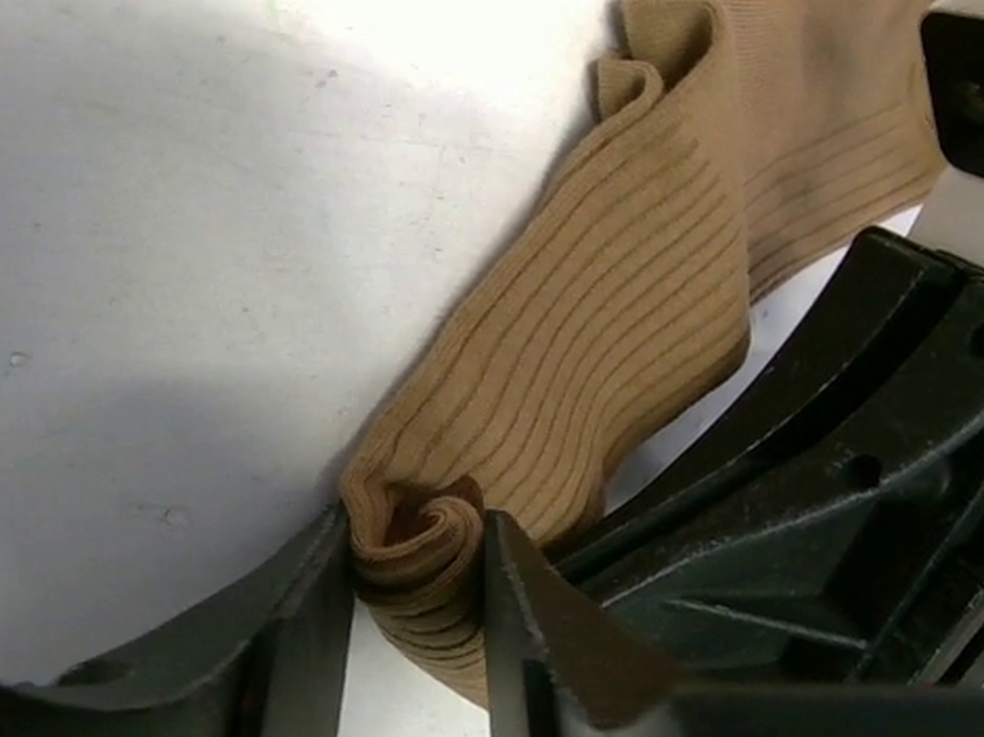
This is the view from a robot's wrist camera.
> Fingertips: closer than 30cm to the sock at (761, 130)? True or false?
true
